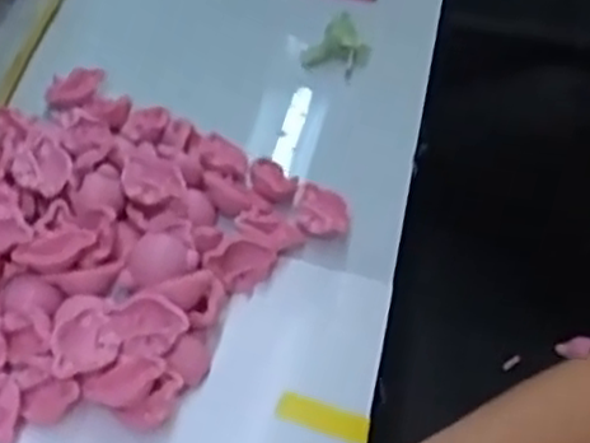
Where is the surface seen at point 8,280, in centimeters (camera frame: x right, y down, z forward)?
(-13.7, 2.8, 42.0)

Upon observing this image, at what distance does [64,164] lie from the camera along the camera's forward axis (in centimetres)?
45.5

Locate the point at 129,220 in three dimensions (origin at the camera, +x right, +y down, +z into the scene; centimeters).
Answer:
(-8.3, 0.0, 44.2)

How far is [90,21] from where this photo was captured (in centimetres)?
78.6

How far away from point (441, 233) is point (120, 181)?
37.9 cm

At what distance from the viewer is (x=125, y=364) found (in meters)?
0.381

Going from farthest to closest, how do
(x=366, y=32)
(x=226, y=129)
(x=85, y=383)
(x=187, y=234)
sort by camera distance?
1. (x=226, y=129)
2. (x=366, y=32)
3. (x=187, y=234)
4. (x=85, y=383)

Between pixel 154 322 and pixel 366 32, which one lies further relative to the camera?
pixel 366 32

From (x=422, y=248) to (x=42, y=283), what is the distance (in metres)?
0.414

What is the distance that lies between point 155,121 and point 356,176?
0.524ft

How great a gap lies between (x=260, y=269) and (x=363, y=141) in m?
0.180

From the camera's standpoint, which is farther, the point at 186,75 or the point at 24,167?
the point at 186,75

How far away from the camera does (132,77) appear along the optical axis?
817 mm

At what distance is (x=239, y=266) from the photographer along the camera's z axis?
44.2 cm

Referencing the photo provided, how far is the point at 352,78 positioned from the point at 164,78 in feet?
0.896

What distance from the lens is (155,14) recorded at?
2.461 ft

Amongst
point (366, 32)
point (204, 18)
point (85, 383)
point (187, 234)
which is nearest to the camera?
point (85, 383)

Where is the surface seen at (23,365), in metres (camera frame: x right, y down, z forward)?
(-0.120, 0.064, 0.387)

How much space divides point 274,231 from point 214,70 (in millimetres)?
344

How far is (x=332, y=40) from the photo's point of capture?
58.0 cm

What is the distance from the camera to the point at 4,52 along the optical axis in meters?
0.516

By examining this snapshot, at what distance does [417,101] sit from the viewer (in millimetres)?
600
